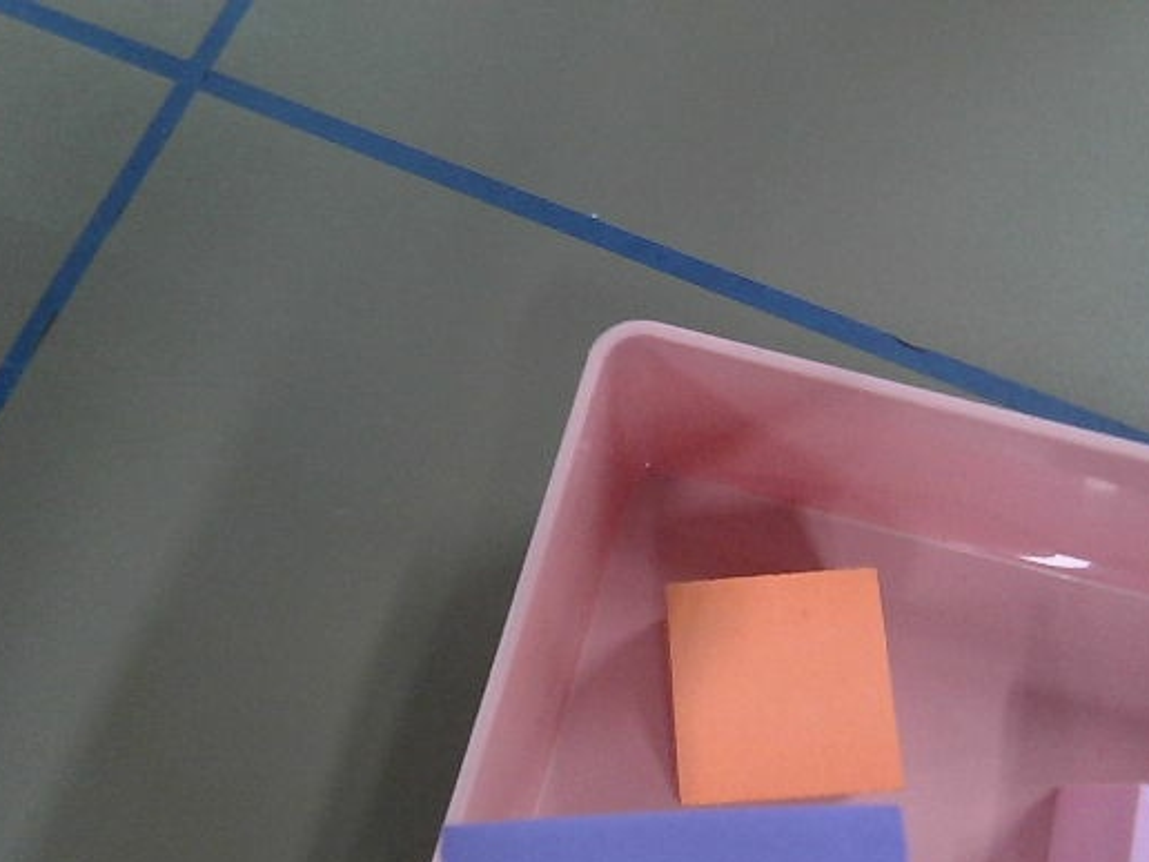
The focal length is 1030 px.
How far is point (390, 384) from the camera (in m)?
0.39
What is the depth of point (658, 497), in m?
0.37
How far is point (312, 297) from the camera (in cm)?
39.5
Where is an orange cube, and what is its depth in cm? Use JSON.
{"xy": [784, 713], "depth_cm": 29.2}
